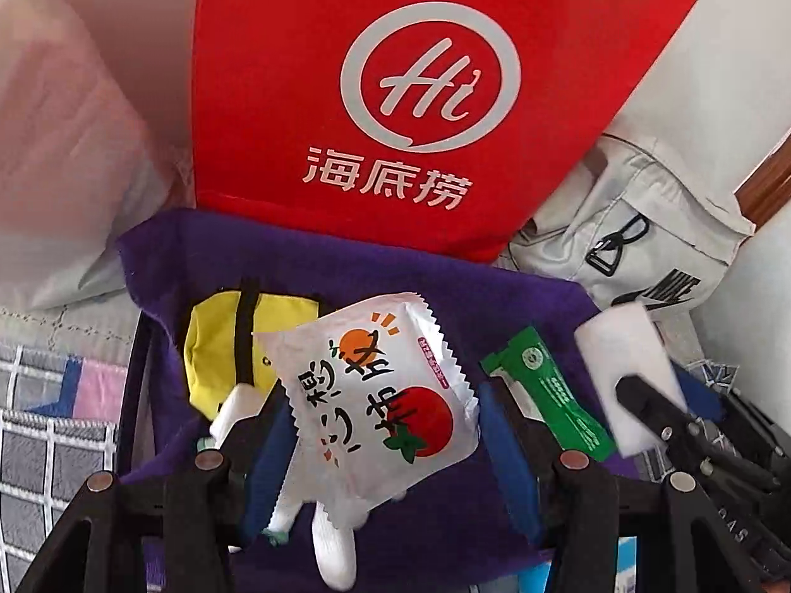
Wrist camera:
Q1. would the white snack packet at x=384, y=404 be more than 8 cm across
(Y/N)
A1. N

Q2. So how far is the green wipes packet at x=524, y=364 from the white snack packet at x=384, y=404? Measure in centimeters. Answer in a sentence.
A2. I'd say 20.1 cm.

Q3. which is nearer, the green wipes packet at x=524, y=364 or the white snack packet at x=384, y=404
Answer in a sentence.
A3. It's the white snack packet.

